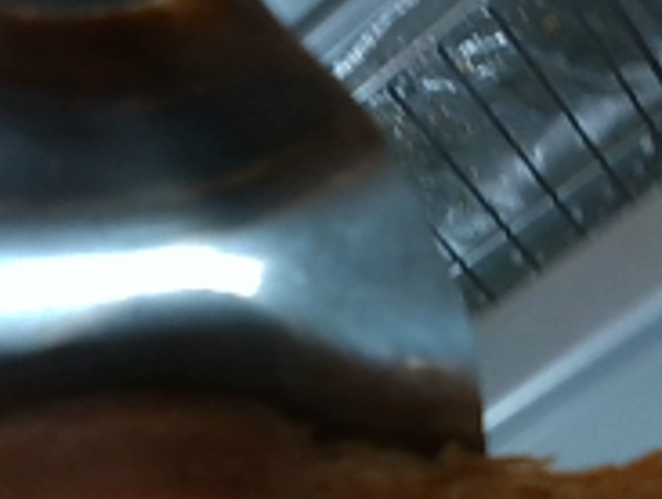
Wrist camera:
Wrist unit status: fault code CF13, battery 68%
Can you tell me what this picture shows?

It is a blurry close-up of a shiny, curved, metallic-looking object above a rough orange-brown surface, with thin dark parallel lines and pale surfaces behind it.

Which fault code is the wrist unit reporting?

Fault code CF13

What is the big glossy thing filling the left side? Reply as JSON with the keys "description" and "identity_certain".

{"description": "shiny, curved, metallic-looking object with brown and grey reflections", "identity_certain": false}

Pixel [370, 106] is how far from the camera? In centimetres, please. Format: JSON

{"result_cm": 39.8}

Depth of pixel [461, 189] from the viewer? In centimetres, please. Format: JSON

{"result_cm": 42.3}

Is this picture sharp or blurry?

It is quite blurry, with soft edges throughout.

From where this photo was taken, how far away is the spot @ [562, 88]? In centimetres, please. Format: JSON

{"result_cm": 40.6}

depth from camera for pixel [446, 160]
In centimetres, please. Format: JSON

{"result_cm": 41.6}

